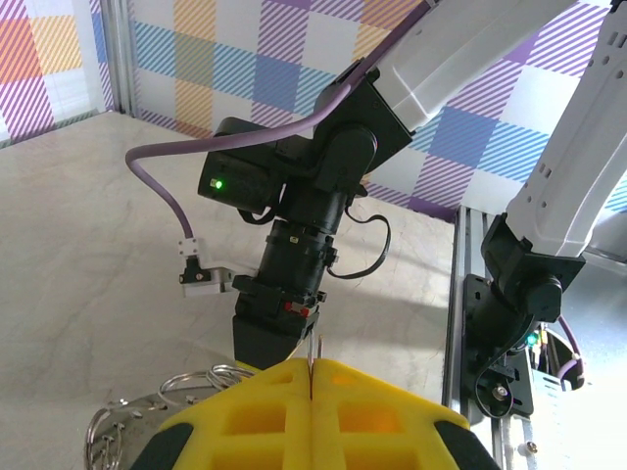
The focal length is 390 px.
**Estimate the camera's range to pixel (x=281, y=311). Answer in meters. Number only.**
0.303

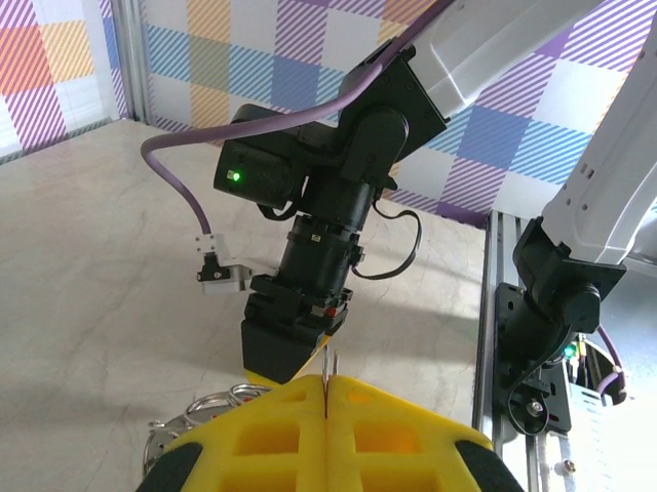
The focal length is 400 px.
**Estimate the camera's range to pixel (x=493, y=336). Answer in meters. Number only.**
0.458

